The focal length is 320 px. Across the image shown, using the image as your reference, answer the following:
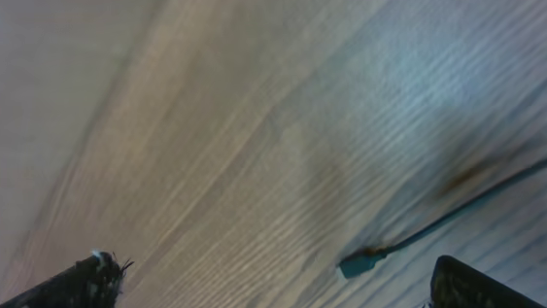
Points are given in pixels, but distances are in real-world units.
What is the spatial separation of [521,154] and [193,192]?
24.0 cm

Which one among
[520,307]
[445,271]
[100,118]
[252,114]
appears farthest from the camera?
[100,118]

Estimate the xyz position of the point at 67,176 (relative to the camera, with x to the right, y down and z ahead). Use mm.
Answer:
(-251, 27, 386)

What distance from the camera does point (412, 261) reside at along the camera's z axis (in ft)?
0.65

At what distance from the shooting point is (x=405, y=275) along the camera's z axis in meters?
0.20

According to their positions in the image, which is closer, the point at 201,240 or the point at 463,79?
the point at 463,79

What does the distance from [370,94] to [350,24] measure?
48mm

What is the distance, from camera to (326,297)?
0.747 ft

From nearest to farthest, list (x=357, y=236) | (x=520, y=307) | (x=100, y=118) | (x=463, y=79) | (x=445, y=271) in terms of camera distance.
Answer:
(x=520, y=307), (x=445, y=271), (x=463, y=79), (x=357, y=236), (x=100, y=118)

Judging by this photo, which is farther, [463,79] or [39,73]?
[39,73]

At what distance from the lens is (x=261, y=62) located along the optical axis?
9.49 inches

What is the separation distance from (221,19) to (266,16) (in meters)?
0.04

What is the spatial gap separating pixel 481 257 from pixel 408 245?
4.0cm

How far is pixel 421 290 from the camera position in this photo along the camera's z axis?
0.20 metres

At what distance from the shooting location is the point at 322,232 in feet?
0.74

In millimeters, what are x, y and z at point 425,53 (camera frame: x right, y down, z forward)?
(90, -60, 185)

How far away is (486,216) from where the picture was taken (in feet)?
0.57

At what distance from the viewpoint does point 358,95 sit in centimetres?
20.6

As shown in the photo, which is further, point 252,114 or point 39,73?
point 39,73

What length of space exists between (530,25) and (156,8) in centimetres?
28.3

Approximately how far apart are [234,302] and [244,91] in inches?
7.02

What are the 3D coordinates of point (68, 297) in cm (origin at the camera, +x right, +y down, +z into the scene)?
(-4.8, 3.4, 7.4)

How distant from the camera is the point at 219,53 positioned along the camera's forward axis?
26.1cm
